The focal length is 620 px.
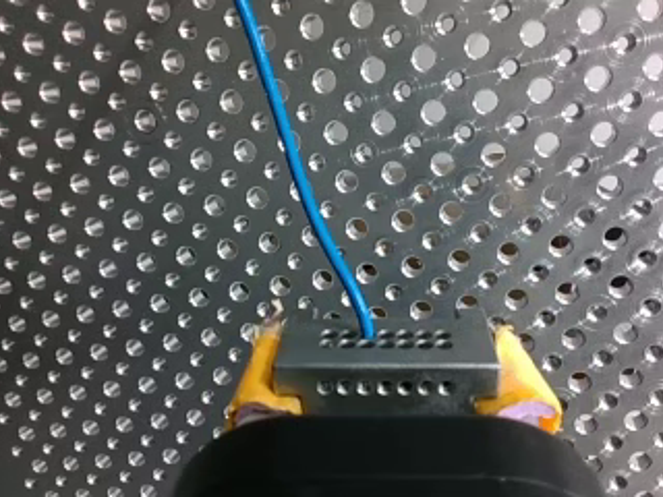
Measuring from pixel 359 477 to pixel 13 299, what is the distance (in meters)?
0.29

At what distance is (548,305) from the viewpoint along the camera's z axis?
249 millimetres

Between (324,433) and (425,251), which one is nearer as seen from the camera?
(324,433)

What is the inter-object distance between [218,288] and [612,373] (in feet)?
0.57

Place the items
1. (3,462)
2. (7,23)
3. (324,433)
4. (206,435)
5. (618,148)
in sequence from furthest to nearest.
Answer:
(3,462) → (206,435) → (7,23) → (618,148) → (324,433)

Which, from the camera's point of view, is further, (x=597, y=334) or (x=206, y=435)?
(x=206, y=435)

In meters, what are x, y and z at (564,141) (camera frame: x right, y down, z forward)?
(0.087, -0.040, 0.230)

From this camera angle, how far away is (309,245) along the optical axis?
0.880 feet

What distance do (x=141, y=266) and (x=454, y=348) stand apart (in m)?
0.21

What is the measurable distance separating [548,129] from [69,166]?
0.20 m

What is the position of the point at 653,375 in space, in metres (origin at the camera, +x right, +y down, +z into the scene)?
(0.131, 0.052, 0.246)

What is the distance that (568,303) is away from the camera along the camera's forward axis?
24.7 cm

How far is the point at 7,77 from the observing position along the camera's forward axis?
0.28 metres

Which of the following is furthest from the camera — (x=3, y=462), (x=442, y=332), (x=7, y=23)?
(x=3, y=462)

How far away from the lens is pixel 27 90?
28.2cm

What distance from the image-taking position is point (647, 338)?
0.795ft

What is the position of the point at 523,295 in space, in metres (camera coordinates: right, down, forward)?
(0.079, 0.019, 0.254)

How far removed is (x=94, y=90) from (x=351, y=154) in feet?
0.37

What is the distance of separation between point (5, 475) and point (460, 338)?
1.078ft

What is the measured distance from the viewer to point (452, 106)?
237 millimetres

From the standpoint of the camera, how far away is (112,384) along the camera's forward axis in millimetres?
318

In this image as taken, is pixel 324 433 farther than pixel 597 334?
No

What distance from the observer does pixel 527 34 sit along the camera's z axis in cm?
22.4
